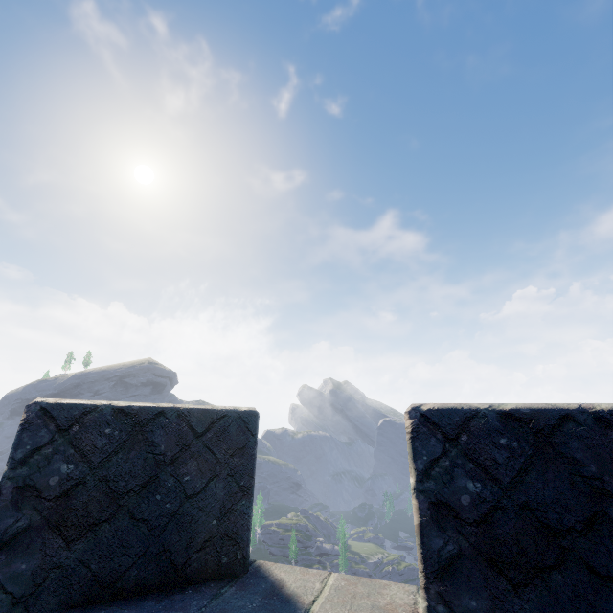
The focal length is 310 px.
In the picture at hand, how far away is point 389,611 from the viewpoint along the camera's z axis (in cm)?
156

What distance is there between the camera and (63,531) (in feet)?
5.25

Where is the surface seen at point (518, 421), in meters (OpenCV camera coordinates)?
(0.99, 0.54, 1.42)

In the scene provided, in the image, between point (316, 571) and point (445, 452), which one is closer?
point (445, 452)

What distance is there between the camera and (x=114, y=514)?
1711 mm

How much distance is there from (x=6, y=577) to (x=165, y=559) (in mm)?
707

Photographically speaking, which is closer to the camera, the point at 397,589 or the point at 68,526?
the point at 68,526

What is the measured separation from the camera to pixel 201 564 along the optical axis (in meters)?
1.82

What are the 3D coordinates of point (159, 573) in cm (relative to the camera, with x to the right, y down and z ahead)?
(-83, 150, 172)

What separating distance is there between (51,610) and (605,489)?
2589mm

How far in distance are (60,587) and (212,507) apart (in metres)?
0.76

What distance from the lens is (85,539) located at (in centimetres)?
163

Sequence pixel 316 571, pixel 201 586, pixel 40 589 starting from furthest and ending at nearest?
1. pixel 316 571
2. pixel 201 586
3. pixel 40 589

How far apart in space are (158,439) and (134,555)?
1.93 feet

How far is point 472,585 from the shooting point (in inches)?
50.3

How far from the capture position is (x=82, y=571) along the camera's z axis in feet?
5.20

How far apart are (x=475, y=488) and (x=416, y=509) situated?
289 mm

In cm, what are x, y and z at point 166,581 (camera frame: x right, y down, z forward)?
(-79, 155, 172)

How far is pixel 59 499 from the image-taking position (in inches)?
64.2

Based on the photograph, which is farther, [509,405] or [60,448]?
[60,448]

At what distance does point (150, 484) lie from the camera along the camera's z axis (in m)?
1.83

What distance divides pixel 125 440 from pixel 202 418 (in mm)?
448

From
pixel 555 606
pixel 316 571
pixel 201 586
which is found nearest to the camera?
pixel 555 606
